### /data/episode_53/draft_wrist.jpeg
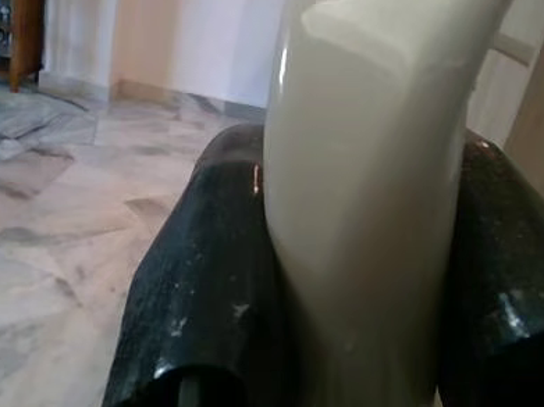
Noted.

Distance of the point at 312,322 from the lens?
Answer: I'd estimate 6 centimeters.
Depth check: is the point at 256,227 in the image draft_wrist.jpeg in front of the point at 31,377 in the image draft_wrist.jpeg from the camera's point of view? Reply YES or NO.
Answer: YES
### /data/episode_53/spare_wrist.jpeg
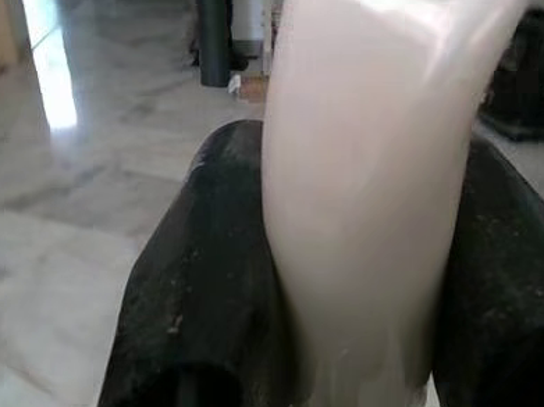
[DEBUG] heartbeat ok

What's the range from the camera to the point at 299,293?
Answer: It's roughly 6 centimeters from the lens.
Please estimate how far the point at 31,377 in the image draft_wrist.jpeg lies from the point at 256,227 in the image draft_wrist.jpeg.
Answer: Roughly 112 centimeters in a straight line.
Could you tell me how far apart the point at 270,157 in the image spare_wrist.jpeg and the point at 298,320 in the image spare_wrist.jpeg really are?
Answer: It's about 2 centimeters.
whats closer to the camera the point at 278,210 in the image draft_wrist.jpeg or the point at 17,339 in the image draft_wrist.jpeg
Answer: the point at 278,210 in the image draft_wrist.jpeg
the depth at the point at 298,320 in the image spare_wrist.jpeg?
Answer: Around 6 centimeters.
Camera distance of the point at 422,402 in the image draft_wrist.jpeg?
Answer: About 7 centimeters.
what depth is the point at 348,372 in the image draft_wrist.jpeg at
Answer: It's roughly 7 centimeters from the lens.
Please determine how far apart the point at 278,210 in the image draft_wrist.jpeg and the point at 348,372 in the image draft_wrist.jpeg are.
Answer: Somewhere around 2 centimeters.
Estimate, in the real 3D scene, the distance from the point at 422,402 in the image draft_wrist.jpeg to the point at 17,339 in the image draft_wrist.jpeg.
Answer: The distance is about 120 centimeters.
